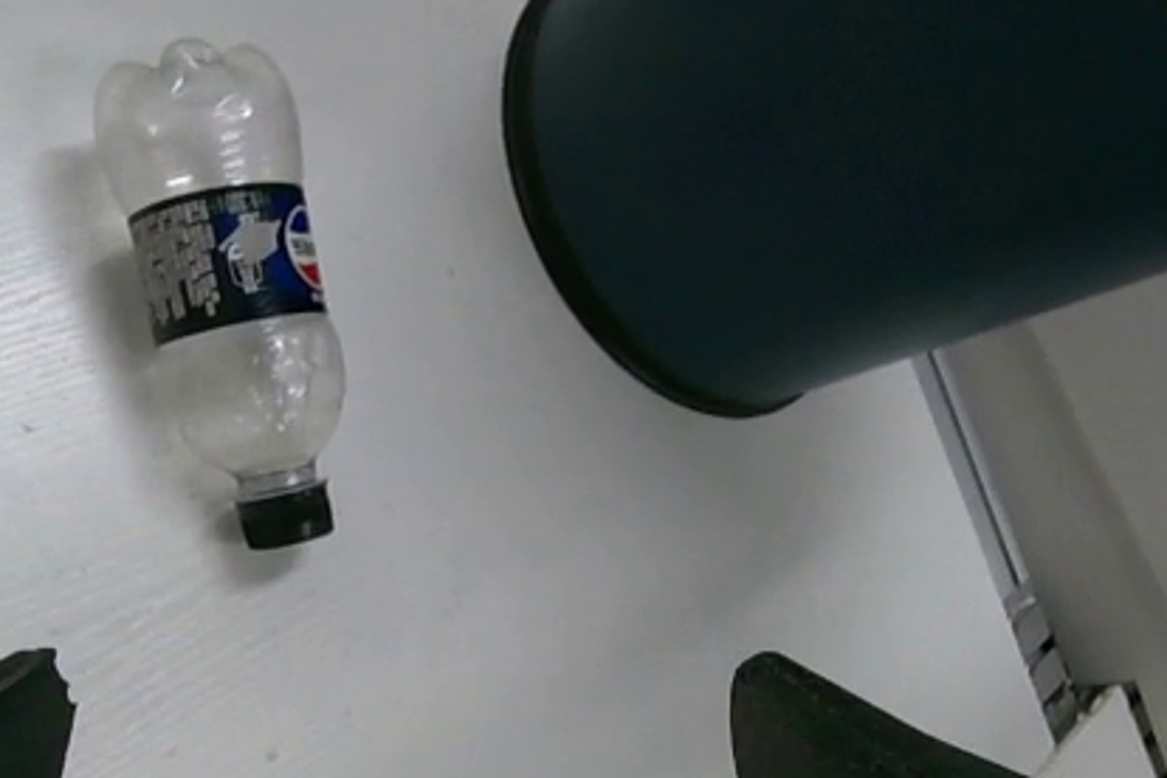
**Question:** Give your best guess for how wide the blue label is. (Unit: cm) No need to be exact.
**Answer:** It's about 5cm across.

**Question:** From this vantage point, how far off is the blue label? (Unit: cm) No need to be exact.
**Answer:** I'd estimate 33cm.

